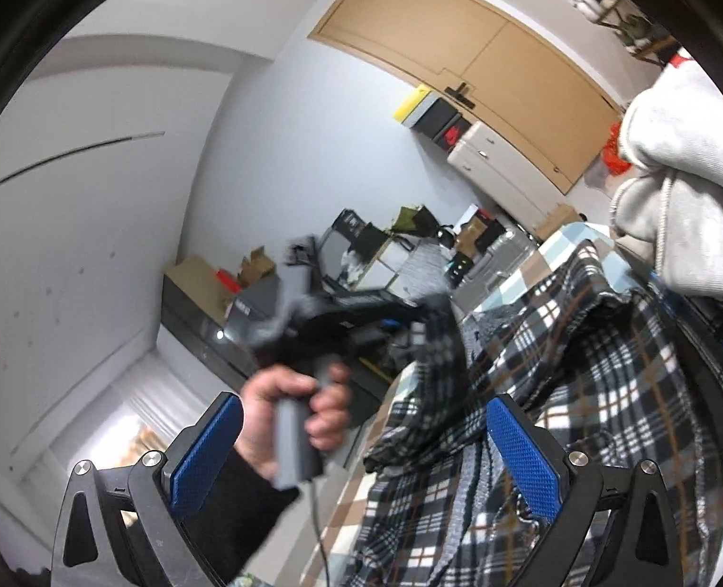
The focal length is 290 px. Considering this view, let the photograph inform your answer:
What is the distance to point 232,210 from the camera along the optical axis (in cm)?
225.6

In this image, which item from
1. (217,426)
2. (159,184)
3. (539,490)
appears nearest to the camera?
(539,490)

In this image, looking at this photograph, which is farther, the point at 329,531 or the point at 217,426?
the point at 329,531

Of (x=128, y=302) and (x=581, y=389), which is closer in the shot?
(x=581, y=389)

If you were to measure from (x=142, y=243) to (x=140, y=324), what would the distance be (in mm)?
1041

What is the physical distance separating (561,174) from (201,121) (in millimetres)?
2582

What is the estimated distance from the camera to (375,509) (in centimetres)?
35.4

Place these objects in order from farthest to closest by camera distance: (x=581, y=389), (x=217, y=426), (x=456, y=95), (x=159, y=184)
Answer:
1. (x=159, y=184)
2. (x=456, y=95)
3. (x=581, y=389)
4. (x=217, y=426)

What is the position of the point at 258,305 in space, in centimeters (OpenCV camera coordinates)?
(-74.4, 8.4, 202.6)

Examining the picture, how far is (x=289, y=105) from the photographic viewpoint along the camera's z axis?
1753mm

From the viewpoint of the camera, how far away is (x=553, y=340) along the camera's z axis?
0.226 meters

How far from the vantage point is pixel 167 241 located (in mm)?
2283

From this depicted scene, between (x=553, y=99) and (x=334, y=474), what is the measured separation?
2.157 m

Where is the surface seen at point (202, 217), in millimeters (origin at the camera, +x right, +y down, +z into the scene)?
(-1481, -727, 2385)

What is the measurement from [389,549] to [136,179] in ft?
7.761

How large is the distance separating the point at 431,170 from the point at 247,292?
1.532 m

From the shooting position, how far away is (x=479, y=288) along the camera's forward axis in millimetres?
1215

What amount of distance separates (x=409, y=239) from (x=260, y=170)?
1280mm

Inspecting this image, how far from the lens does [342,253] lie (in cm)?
205.1

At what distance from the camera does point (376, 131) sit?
168.5 cm

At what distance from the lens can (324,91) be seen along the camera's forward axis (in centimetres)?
165.0

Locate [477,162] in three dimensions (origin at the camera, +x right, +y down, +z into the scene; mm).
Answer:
(525, -608, 1176)

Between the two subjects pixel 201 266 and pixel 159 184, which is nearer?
pixel 159 184
